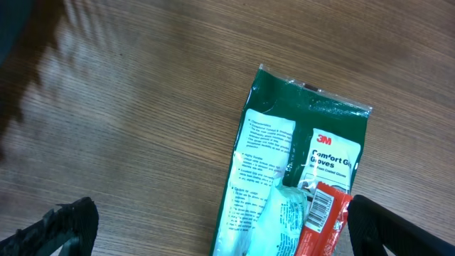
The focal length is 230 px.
After giving the photo a quarter turn to the left, is the gripper above or below the green packet at column 301, row 139? Answer: Below.
Which side edge of the image, right or left, would the green packet at column 301, row 139 reach first if pushed sideways along the shortest route out? Answer: Right.
